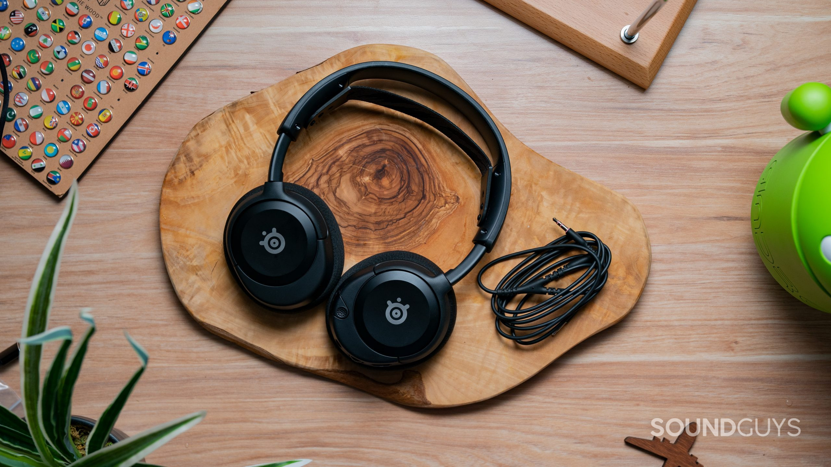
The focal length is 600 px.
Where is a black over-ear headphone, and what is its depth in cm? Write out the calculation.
Position in the image: (313, 244)
Edge pixels: (331, 336), (430, 74)
Span in the image = √((430 - 331)² + (336 - 74)²) = 280 px
Physical span ≈ 19.0 cm
Distance = focal length · physical span / span in the image = 600 · 19.0 / 280 = 40.7 cm
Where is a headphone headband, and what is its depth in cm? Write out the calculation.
Position in the image: (436, 86)
Edge pixels: (320, 81), (509, 189)
Span in the image = √((509 - 320)² + (189 - 81)²) = 218 px
Physical span ≈ 15.4 cm
Distance = focal length · physical span / span in the image = 600 · 15.4 / 218 = 42.4 cm
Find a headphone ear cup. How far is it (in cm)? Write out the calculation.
Position in the image: (386, 258)
Edge pixels: (339, 280), (455, 308)
Span in the image = √((455 - 339)² + (308 - 280)²) = 119 px
Physical span ≈ 8.4 cm
Distance = focal length · physical span / span in the image = 600 · 8.4 / 119 = 42.4 cm
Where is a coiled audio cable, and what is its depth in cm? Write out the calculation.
Position in the image: (539, 282)
Edge pixels: (497, 326), (601, 243)
Span in the image = √((601 - 497)² + (326 - 243)²) = 133 px
Physical span ≈ 9.7 cm
Distance = focal length · physical span / span in the image = 600 · 9.7 / 133 = 43.8 cm
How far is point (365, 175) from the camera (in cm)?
45.1
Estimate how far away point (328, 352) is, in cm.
43.4
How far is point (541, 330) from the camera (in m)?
0.431
